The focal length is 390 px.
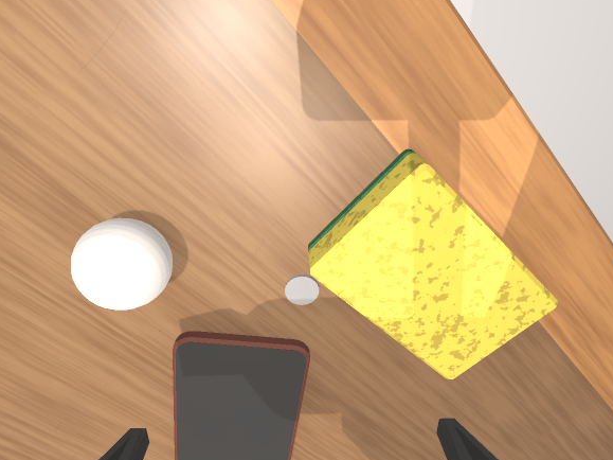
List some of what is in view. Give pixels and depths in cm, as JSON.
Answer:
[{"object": "coin", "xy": [302, 289], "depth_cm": 20.0}, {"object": "phone", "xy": [235, 417], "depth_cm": 23.1}, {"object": "sponge", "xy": [427, 269], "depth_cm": 16.9}, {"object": "ball", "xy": [121, 264], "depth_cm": 15.1}]

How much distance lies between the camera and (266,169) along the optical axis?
17.4 cm

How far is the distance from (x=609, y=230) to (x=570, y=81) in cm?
53.4

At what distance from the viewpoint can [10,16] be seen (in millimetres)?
146

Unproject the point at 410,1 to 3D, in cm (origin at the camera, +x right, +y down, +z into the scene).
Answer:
(3.9, -8.5, 14.8)

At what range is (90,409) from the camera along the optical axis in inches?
9.24

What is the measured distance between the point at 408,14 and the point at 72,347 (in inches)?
9.13

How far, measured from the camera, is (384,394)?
23.9 cm

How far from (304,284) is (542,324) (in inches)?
5.55

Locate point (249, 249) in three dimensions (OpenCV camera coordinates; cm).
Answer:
(-2.8, 1.0, 19.1)

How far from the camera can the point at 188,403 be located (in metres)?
0.224

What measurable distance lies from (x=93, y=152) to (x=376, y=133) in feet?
0.399

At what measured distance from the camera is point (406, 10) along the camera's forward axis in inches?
5.89

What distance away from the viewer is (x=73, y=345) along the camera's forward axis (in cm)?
21.3

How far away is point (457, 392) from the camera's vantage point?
9.46 inches
